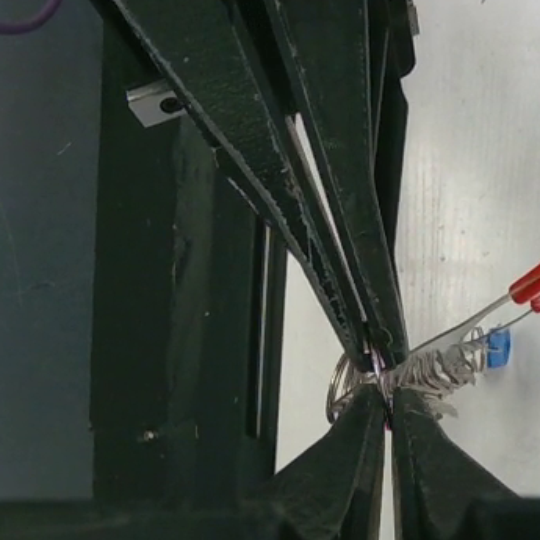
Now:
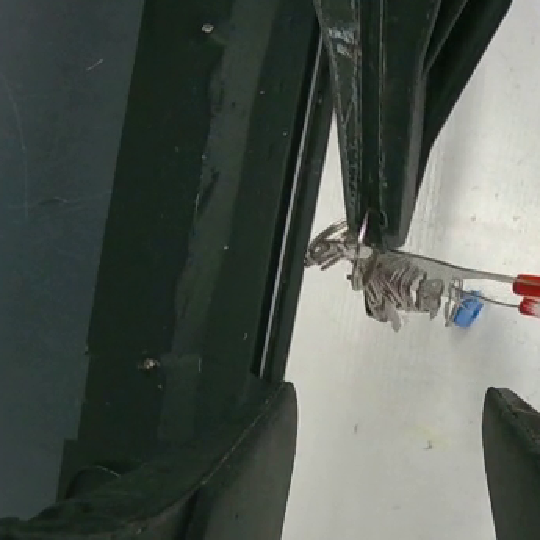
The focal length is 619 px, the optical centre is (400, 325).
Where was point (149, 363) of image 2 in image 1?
[148, 435]
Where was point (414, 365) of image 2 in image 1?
hidden
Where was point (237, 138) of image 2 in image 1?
[203, 204]
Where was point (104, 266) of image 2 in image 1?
[96, 344]
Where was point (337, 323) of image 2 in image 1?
[321, 378]
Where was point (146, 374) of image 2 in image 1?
[147, 446]
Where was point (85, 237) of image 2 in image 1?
[75, 317]
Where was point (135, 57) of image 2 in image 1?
[99, 136]
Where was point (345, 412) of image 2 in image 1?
hidden
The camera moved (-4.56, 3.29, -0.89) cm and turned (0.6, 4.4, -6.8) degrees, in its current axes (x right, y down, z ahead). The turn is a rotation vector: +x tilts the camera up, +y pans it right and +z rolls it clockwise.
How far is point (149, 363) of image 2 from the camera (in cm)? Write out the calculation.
In image 1: (148, 435)
Lens distortion: small
Corrected for the turn = (148, 435) rotated by (-0.6, -4.4, 6.8) degrees = (78, 411)
Shift in x = 78 - 149 = -71 px
Pixels from centre = 78 - 400 = -322 px
Depth = (focal length * move right - pixels from centre * move ahead) / shift = (619 * (-4.56) - (-322) * (-0.89)) / (-71) = (-2822.64 - 286.58) / (-71) = -3109.22 / (-71) = 43.8 cm
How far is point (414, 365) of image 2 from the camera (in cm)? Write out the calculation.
In image 1: hidden, so can't triangulate
Depth by eye: about 40.4 cm
